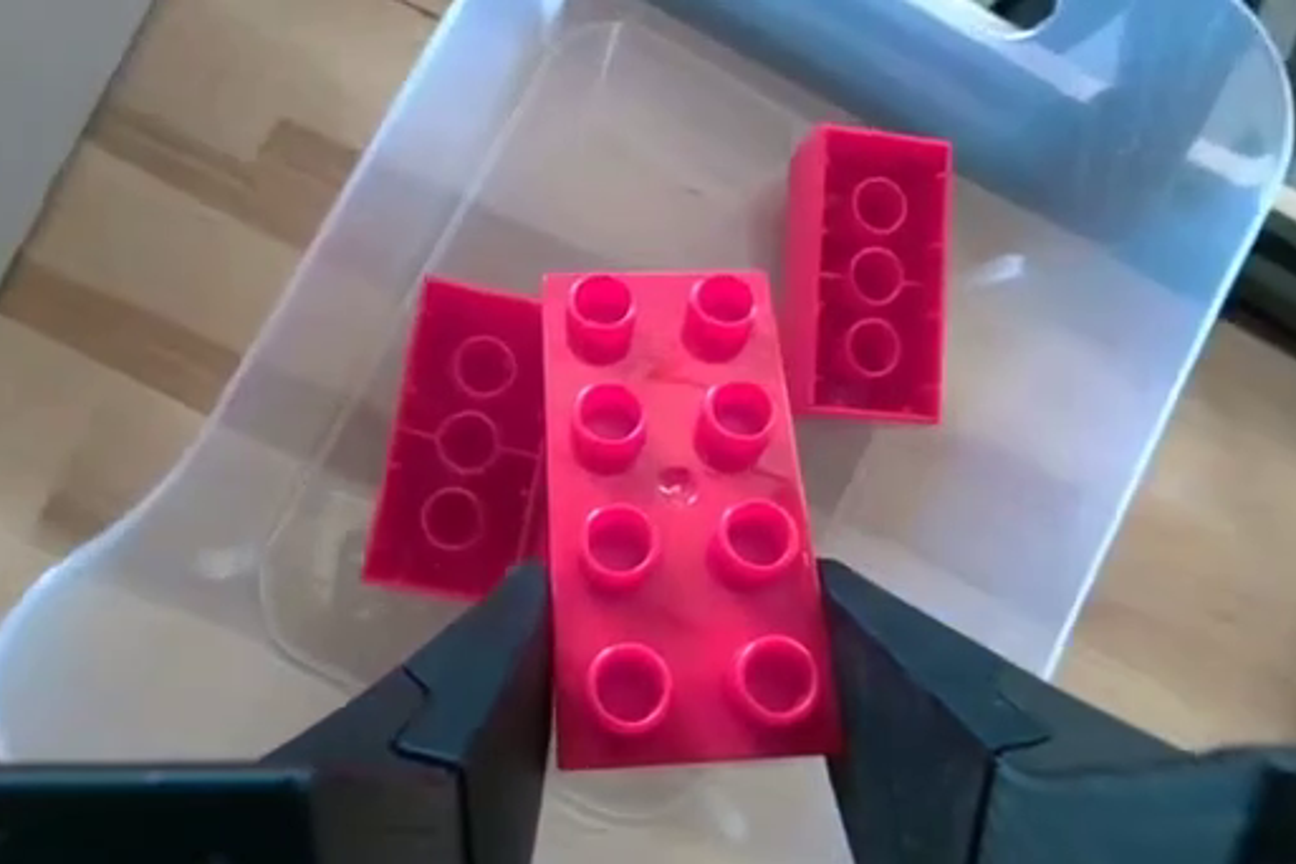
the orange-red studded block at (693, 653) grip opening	0.030 m
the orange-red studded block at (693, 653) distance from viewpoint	0.090 m
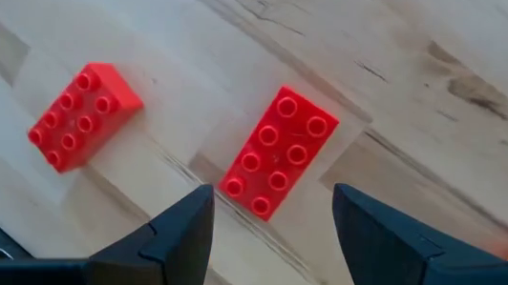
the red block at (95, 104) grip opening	0.035 m
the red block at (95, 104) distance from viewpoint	0.165 m
